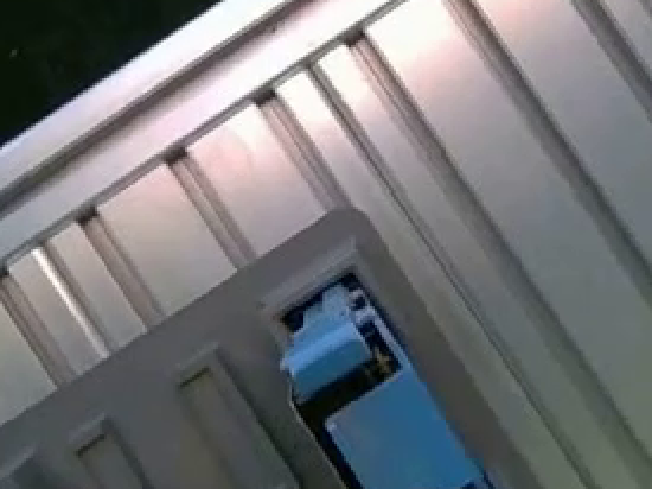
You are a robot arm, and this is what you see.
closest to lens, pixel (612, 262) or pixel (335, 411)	pixel (335, 411)
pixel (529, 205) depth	0.347 metres
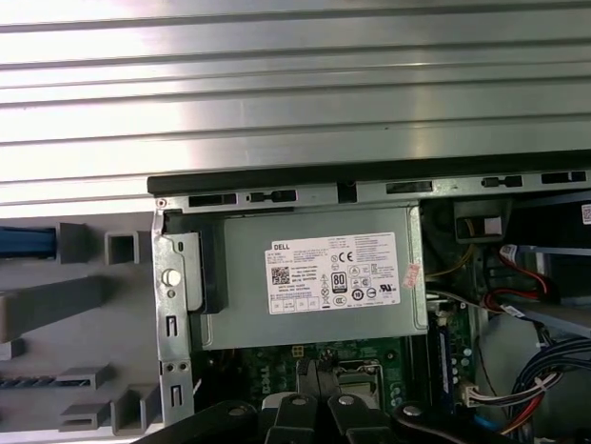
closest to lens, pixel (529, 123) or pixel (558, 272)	pixel (558, 272)
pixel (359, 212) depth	0.221 metres
